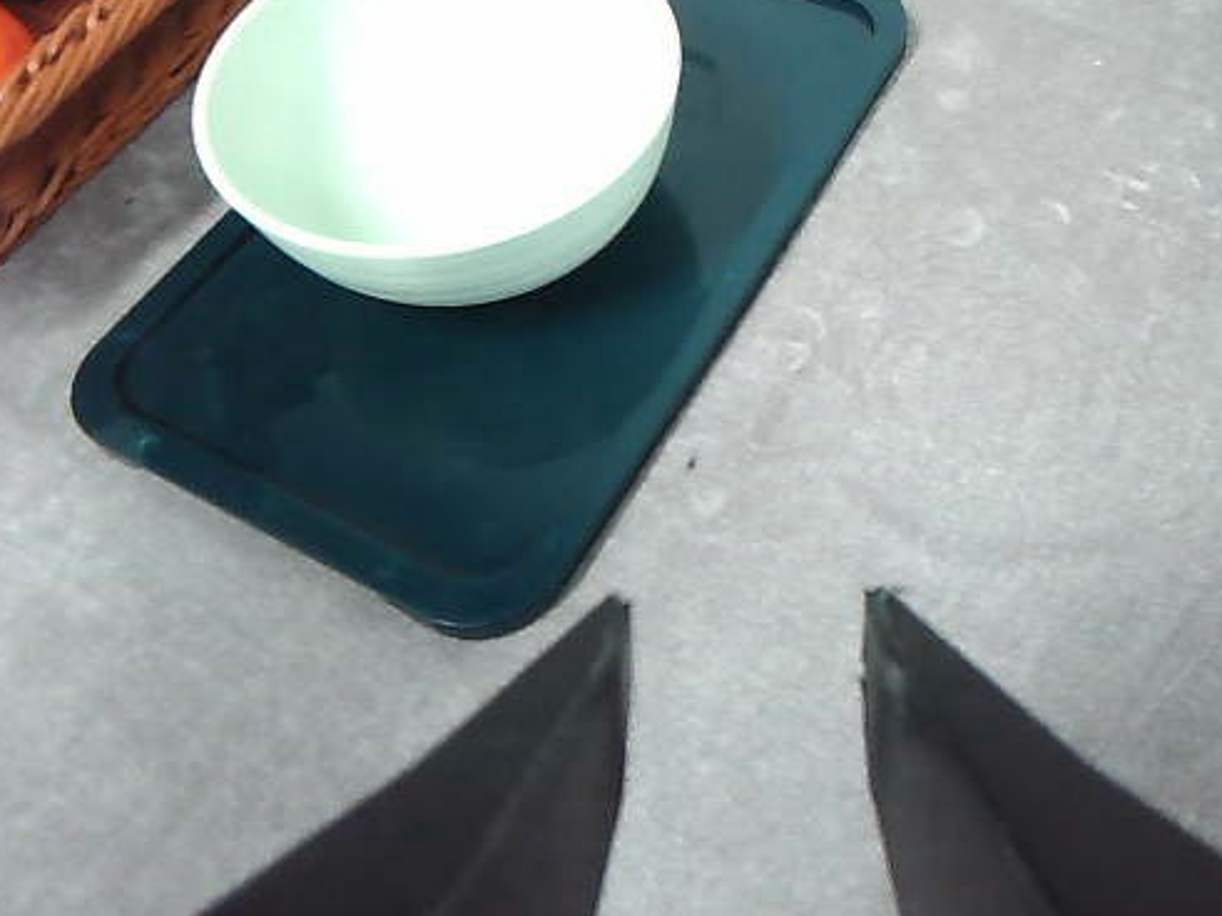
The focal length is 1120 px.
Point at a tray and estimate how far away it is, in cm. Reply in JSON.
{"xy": [449, 456], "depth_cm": 31.3}
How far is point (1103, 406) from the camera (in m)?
0.319
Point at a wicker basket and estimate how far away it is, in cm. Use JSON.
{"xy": [120, 51], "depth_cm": 35.6}
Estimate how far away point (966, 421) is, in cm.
31.7
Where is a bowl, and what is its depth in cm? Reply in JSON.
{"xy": [431, 113], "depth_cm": 36.1}
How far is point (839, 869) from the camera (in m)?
0.257
